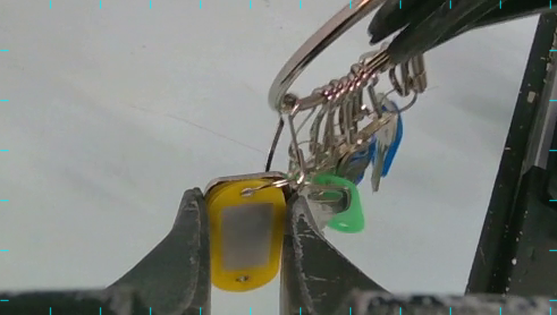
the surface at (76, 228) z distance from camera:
37.3 cm
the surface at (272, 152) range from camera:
42.5 cm
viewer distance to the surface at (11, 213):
37.2 cm
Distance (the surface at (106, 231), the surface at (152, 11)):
23.4 cm
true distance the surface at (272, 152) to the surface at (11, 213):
21.5 cm
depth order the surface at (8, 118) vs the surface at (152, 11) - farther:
The surface at (152, 11)
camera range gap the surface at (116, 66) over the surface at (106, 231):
7.6 cm
